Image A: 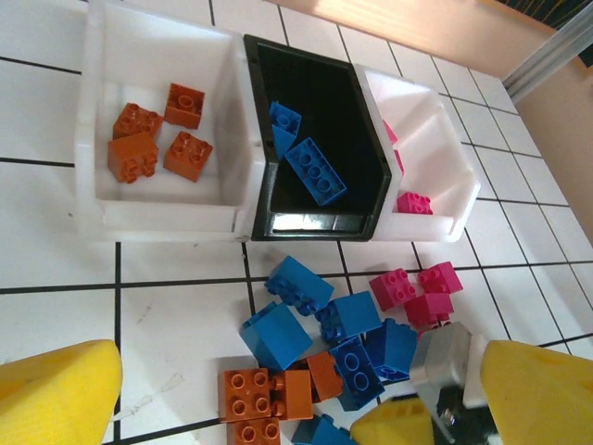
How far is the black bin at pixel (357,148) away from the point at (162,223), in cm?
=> 19.5
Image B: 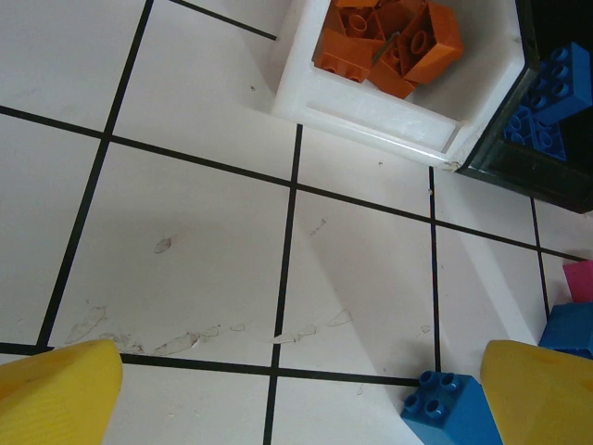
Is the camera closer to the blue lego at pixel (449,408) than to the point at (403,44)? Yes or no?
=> yes
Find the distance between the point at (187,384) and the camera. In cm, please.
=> 16.2
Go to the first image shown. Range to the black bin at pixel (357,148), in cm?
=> 35.4
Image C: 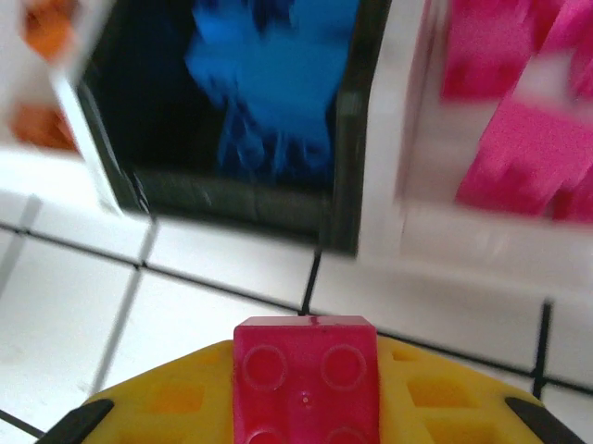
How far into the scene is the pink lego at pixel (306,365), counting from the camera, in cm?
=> 7.8
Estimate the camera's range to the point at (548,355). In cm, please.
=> 14.5
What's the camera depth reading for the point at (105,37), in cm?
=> 15.3
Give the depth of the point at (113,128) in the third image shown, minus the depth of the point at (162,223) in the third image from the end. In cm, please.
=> -9.3
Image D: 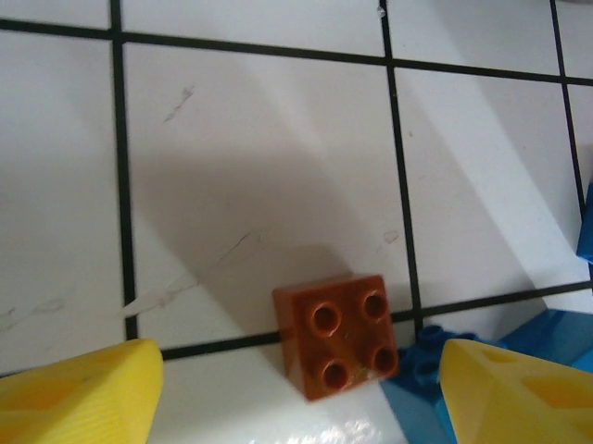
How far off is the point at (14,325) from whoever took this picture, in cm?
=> 9.9
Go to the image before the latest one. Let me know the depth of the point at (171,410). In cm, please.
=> 6.3
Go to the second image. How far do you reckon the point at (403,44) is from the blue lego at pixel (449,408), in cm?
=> 21.3
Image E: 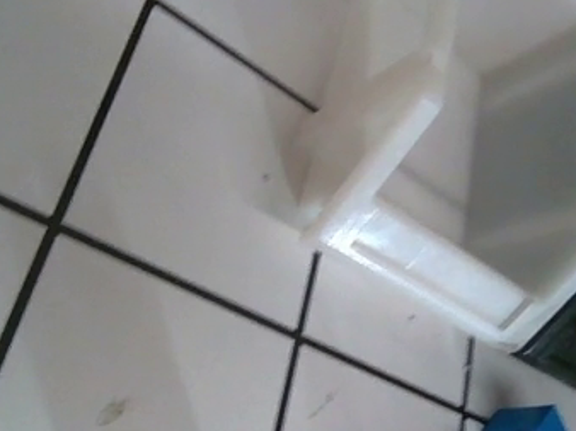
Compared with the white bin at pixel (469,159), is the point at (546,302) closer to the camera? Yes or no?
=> yes
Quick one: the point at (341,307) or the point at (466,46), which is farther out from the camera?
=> point at (466,46)
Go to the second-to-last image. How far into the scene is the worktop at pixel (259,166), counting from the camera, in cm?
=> 12.5
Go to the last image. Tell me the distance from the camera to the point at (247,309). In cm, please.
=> 25.0
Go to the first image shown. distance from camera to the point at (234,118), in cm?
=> 30.5
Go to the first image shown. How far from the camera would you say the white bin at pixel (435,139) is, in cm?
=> 42.2
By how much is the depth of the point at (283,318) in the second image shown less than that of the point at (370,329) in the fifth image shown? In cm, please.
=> 9.7
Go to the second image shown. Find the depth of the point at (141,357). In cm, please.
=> 15.8
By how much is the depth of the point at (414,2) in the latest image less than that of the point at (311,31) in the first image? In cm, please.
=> 25.6
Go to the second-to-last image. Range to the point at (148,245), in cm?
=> 11.2
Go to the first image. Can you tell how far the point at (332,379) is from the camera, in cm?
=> 26.6
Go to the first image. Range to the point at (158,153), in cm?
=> 32.2
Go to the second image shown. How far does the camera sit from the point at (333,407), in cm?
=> 18.3
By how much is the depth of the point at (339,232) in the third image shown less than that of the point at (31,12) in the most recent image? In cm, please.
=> 9.2
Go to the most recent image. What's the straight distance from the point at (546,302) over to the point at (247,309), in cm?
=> 12.8
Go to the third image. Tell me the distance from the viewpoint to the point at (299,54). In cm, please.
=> 14.9
